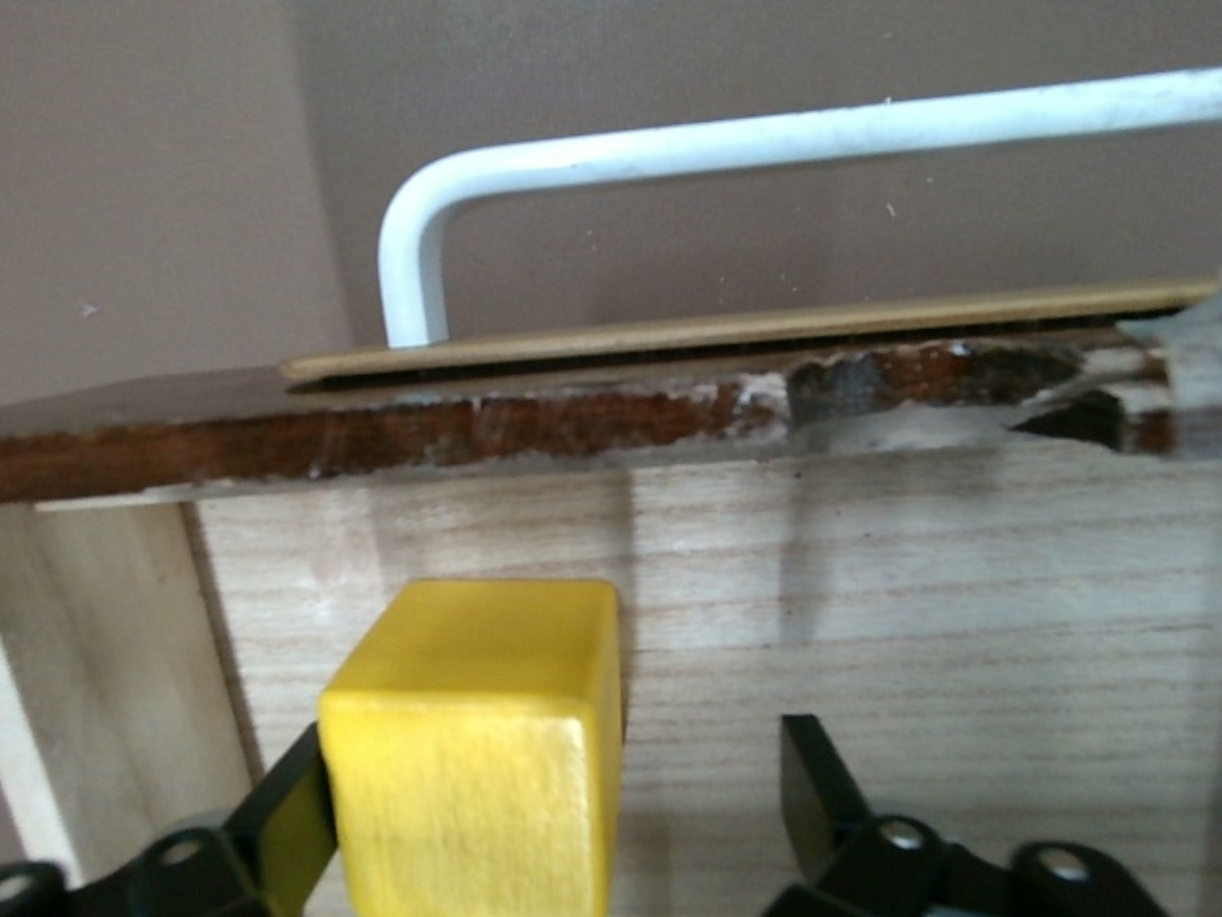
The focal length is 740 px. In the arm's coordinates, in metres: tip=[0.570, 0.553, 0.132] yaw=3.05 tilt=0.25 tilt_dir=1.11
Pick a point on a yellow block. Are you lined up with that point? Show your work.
Yellow block: pixel (468, 721)
Spot straight below the gripper: (567, 730)
Offset right in the picture ≈ -0.010 m
Offset up in the picture ≈ 0.032 m
Picture right, in the arm's axes = (cos(yaw), sin(yaw)) = (cos(3.05), sin(3.05)) = (-0.996, 0.091)
Picture up, in the arm's axes = (-sin(yaw), cos(yaw)) = (-0.091, -0.996)
Move = offset right × picture right + offset up × picture up = -0.010 × (-0.996, 0.091) + 0.032 × (-0.091, -0.996) = (0.007, -0.033) m
Target = tip + move = (0.570, 0.553) + (0.007, -0.033) = (0.577, 0.520) m
Length of the move = √(0.007² + (-0.033)²) = 0.034 m
Lined up (within 0.02 m)? 0.034 ≥ 0.02, so no
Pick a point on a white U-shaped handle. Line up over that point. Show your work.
White U-shaped handle: pixel (1186, 96)
Spot straight below the gripper: (567, 730)
Offset right in the picture ≈ 0.093 m
Offset up in the picture ≈ 0.124 m
Picture right, in the arm's axes = (cos(yaw), sin(yaw)) = (cos(3.05), sin(3.05)) = (-0.996, 0.091)
Picture up, in the arm's axes = (-sin(yaw), cos(yaw)) = (-0.091, -0.996)
Move = offset right × picture right + offset up × picture up = 0.093 × (-0.996, 0.091) + 0.124 × (-0.091, -0.996) = (-0.104, -0.115) m
Target = tip + move = (0.570, 0.553) + (-0.104, -0.115) = (0.466, 0.438) m
Length of the move = √((-0.104)² + (-0.115)²) = 0.155 m
Lined up already (within 0.02 m)? 0.155 ≥ 0.02, so no
